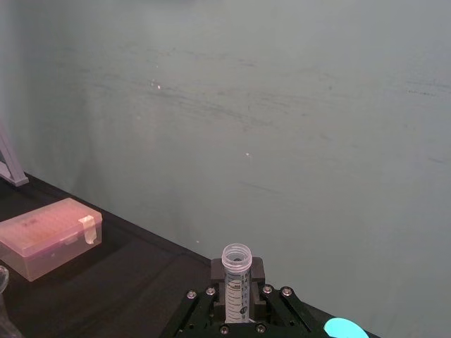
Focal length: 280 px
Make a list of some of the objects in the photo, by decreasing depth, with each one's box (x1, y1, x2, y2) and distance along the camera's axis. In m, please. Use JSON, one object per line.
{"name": "pink plastic box", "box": [0, 199, 102, 281], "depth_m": 0.356}
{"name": "clear plastic object", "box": [222, 244, 252, 323], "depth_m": 0.140}

